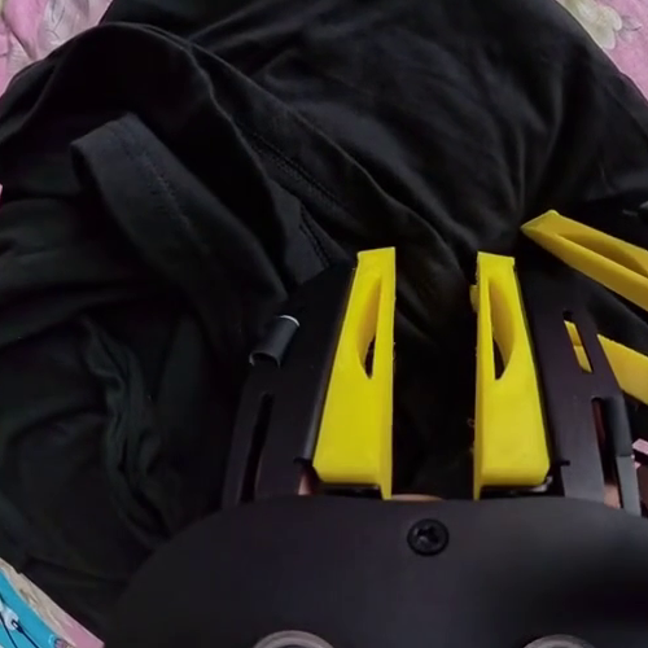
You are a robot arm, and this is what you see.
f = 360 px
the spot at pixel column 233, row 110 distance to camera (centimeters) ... 16.7
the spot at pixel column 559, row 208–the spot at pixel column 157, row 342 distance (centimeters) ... 24.5
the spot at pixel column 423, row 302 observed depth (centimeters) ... 18.5
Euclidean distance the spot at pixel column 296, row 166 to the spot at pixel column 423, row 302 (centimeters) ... 9.6
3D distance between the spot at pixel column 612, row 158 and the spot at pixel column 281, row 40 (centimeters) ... 21.4
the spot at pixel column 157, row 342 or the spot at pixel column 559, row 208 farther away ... spot at pixel column 157, row 342
